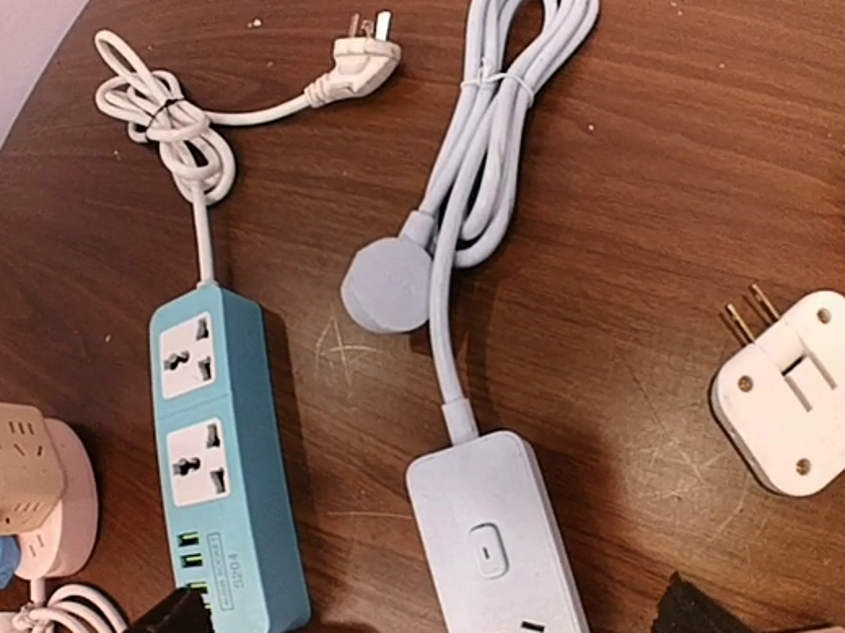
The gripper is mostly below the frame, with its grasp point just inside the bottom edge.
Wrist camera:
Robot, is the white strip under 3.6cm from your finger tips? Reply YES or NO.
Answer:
NO
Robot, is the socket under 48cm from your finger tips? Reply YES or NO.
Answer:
YES
